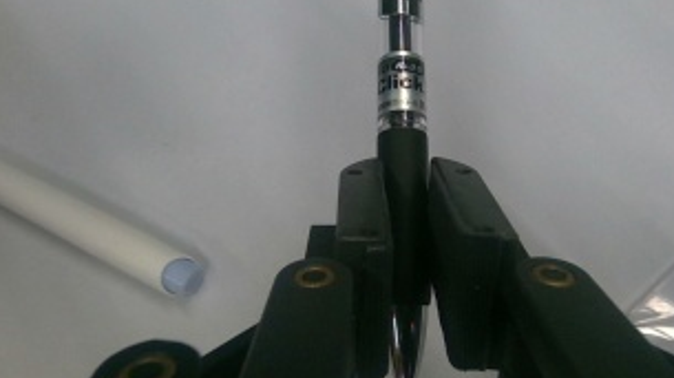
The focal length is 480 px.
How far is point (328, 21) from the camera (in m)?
0.185
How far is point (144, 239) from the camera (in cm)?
14.6
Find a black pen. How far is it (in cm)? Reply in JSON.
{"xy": [401, 140], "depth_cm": 8.9}
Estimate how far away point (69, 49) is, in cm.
19.0
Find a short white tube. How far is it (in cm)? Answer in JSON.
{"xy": [104, 237], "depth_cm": 14.6}
